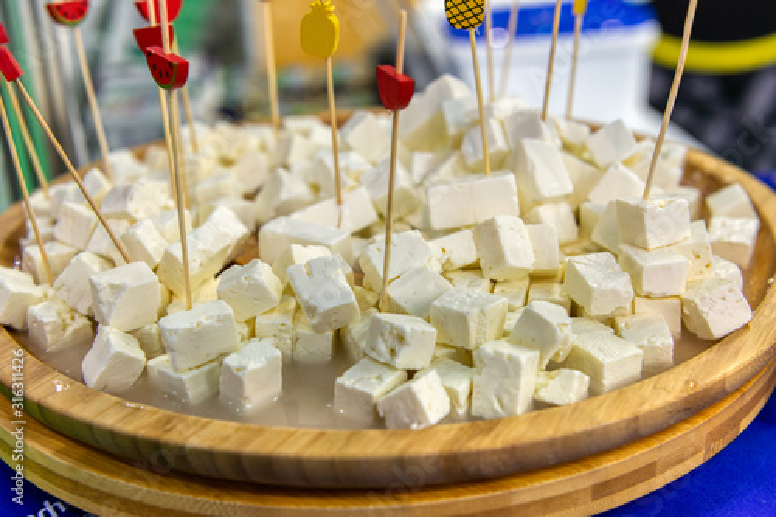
Is the diced feta cheese seen at 503,379 more than 0.74 centimeters in width? Answer: yes
the white cheese cube seen at 300,235 vs the diced feta cheese seen at 503,379, which is further away Answer: the white cheese cube
Could you estimate how far the bamboo skewer seen at 393,165 is from the camera (centimetres)? Answer: 36.3 centimeters
